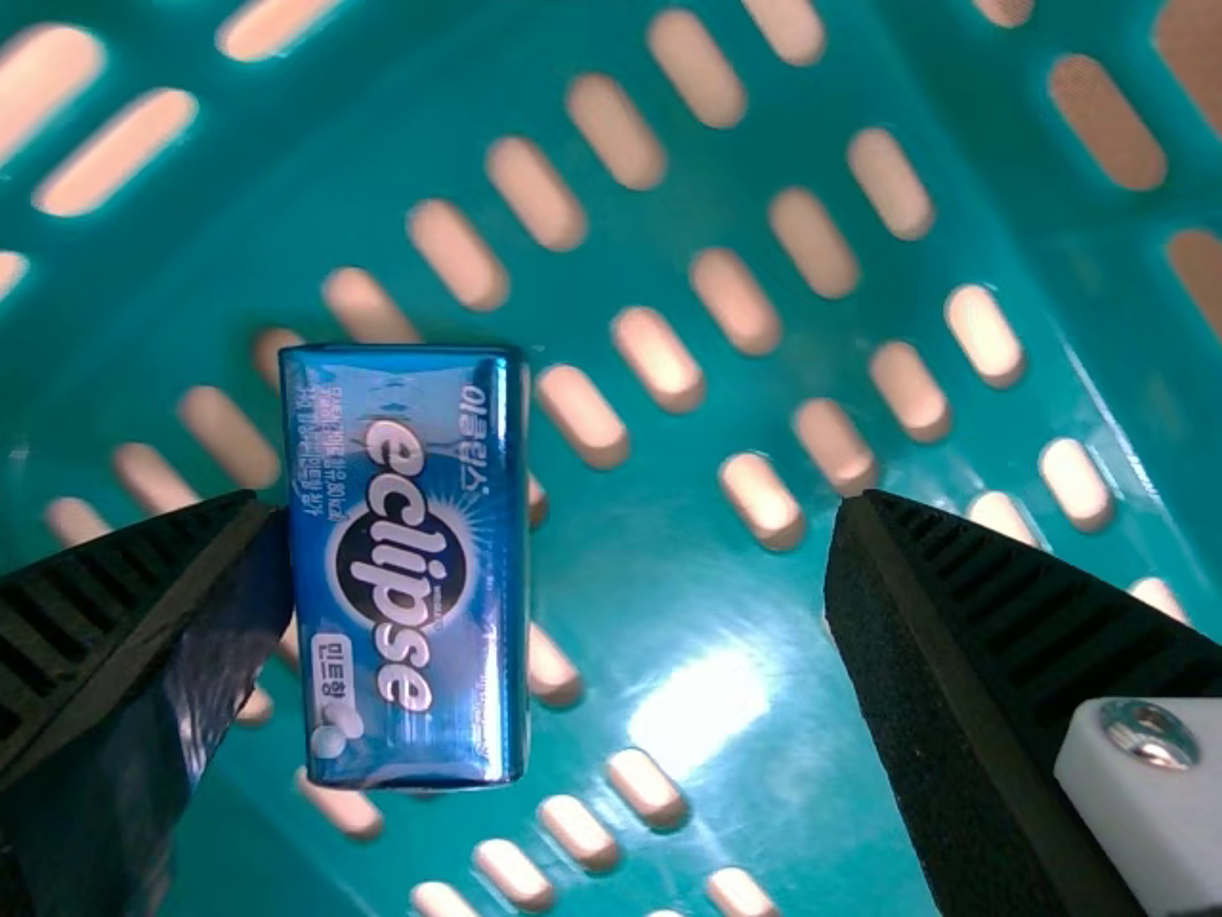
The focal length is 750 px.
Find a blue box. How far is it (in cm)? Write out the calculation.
Position in the image: (405, 438)
Edges: (404, 346), (404, 786)
Size in pixels = 786 - 346 = 440 px
Actual size ≈ 6.9 cm
Depth = focal length × actual size / size in pixels = 750 × 6.9 / 440 = 11.8 cm
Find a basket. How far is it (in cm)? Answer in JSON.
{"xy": [804, 253], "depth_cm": 14.1}
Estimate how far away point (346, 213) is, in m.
0.135
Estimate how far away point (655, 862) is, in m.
0.166
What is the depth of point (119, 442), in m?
0.141
